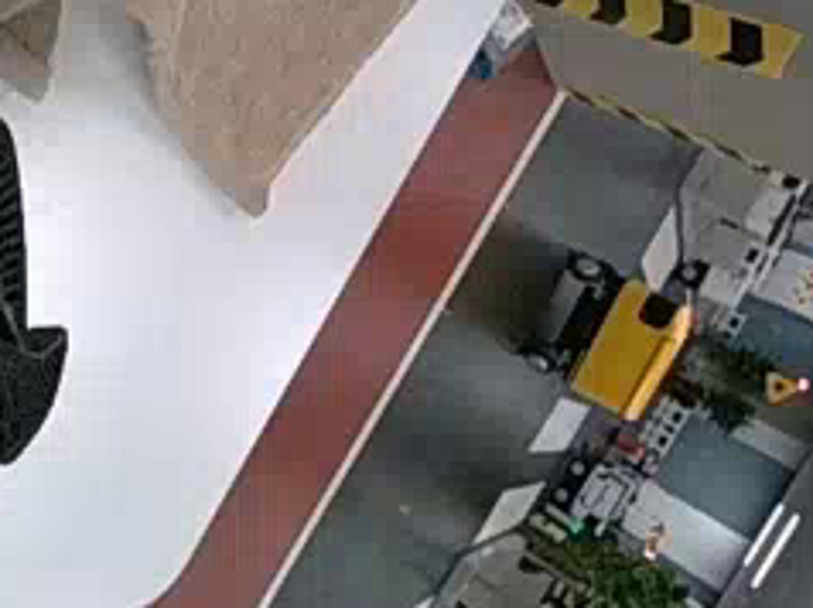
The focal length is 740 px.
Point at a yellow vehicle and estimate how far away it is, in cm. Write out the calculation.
Location: (613, 329)
Edges: (578, 394), (638, 282)
Span in the image = sqrt((638 - 578)^2 + (394 - 282)^2) = 127 px
Actual span ≈ 72.7 cm
Distance = focal length * actual span / span in the image = 740 * 72.7 / 127 = 423.6 cm
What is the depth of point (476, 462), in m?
5.042
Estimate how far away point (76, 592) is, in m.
0.497
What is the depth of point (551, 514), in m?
8.748
